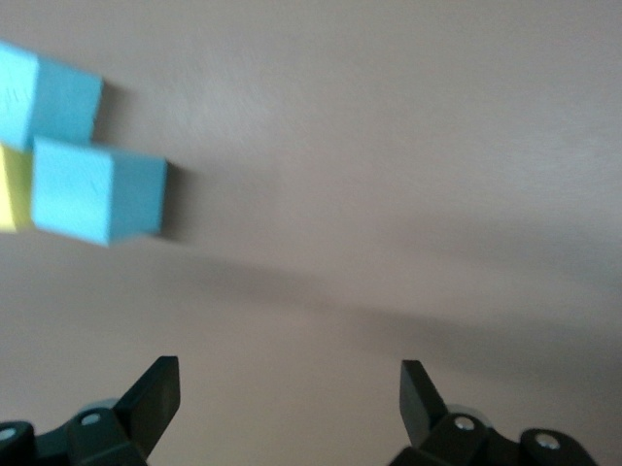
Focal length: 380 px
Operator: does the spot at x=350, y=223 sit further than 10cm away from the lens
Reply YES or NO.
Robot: YES
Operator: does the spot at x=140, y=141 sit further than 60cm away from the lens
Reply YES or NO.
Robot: NO
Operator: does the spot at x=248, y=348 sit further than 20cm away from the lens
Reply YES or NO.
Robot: YES
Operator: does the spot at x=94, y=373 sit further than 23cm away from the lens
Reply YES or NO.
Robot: YES
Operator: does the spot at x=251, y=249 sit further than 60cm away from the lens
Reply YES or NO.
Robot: NO
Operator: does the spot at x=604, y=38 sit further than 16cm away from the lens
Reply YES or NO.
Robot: YES
